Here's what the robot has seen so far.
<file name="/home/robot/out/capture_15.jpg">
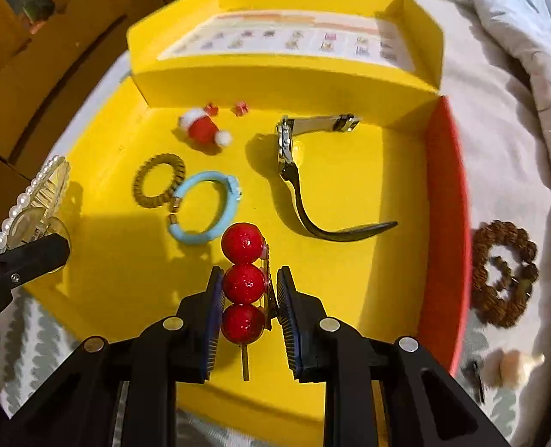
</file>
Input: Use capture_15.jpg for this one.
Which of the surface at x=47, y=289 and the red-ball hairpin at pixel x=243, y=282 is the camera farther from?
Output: the surface at x=47, y=289
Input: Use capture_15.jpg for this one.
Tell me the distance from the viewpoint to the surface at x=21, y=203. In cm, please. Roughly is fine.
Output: 10 centimetres
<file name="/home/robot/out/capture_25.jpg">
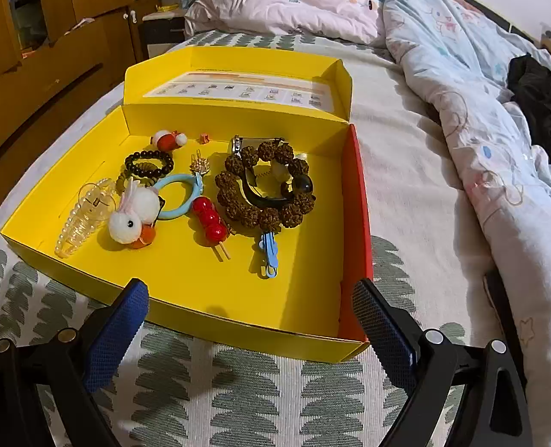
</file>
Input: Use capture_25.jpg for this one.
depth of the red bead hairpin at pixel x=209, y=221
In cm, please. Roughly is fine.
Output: 22 centimetres
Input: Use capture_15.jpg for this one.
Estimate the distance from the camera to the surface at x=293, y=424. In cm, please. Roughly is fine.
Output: 12 centimetres
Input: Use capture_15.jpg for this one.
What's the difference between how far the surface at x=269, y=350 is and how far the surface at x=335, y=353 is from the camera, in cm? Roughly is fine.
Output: 9 centimetres
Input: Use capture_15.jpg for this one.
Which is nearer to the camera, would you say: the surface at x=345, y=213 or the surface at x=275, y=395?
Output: the surface at x=275, y=395
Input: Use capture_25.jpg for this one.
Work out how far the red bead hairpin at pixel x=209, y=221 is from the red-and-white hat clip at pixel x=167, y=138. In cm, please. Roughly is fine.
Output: 14 centimetres
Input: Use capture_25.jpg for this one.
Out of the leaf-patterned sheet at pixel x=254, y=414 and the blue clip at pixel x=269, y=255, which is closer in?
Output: the leaf-patterned sheet
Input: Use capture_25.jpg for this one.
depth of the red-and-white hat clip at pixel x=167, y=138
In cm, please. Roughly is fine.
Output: 29 centimetres
